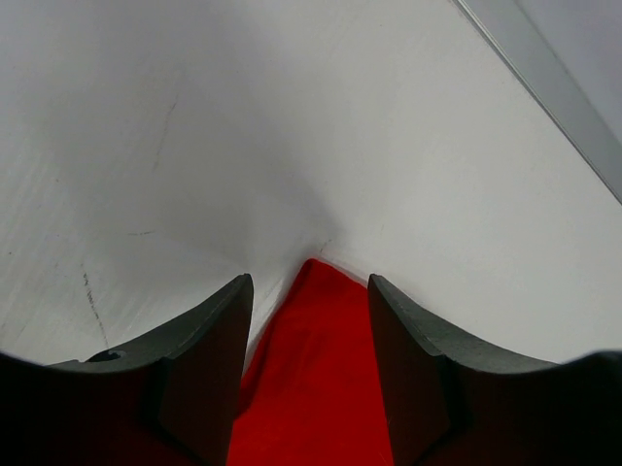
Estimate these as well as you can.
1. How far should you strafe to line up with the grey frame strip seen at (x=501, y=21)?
right: 8.5 cm
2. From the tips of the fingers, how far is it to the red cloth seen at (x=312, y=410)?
approximately 8.1 cm
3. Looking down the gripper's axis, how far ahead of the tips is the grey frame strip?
approximately 9.9 cm
